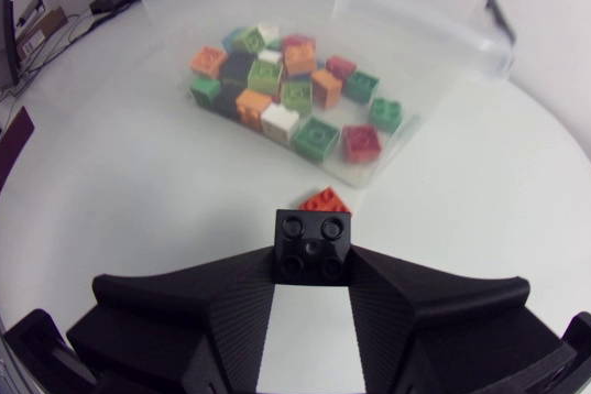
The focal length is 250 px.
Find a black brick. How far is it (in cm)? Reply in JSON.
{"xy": [315, 239], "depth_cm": 9.4}
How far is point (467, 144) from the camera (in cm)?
27.2
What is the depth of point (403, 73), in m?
0.10
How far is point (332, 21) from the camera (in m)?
0.09
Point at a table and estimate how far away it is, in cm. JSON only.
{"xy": [138, 209], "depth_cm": 20.3}
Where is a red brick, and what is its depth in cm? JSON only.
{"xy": [325, 200], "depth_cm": 20.2}
